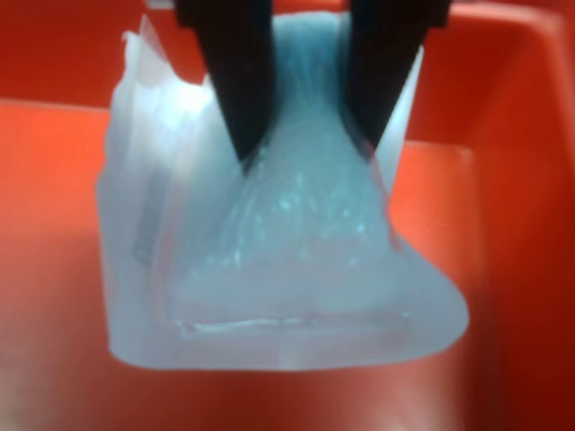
estimated depth of the surface at (64, 21) ... 18.7 cm
depth reading for the surface at (544, 274) ... 15.8 cm
line length the surface at (261, 408) to the surface at (45, 266) ... 8.4 cm
